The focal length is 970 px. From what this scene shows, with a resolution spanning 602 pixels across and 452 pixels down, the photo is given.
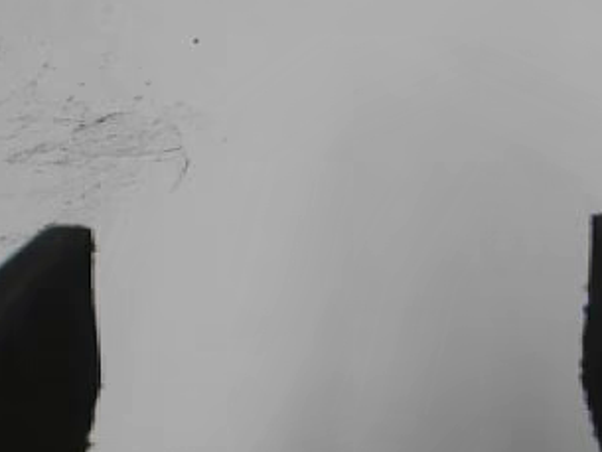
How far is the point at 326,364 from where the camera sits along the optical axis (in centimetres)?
36.0

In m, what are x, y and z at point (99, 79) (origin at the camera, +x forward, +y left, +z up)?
(0.421, 0.087, 0.063)

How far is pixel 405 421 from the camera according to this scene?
0.350 meters

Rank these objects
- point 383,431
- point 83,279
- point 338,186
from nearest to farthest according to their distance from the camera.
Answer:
point 83,279 → point 383,431 → point 338,186

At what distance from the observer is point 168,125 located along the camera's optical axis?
0.410 m

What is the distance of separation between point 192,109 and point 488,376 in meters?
0.164

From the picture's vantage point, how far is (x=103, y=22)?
43.7 cm

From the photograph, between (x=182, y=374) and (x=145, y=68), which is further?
(x=145, y=68)

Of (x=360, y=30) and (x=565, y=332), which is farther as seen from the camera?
(x=360, y=30)

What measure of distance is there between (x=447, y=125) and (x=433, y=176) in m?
0.026

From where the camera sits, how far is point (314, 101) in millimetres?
414

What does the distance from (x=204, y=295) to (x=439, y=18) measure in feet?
0.549

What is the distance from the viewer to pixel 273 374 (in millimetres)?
359

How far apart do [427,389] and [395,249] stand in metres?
0.056

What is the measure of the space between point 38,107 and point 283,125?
0.104 metres

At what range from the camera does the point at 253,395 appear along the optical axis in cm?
35.6

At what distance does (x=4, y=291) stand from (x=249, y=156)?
303mm

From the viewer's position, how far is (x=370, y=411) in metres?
0.352

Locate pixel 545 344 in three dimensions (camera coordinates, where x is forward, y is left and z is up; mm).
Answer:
(362, -90, -43)

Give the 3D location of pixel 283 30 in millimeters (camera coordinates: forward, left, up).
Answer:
(433, 8, 88)

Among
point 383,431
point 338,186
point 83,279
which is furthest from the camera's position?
point 338,186

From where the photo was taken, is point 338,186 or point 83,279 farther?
point 338,186

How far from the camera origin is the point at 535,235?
1.254 ft
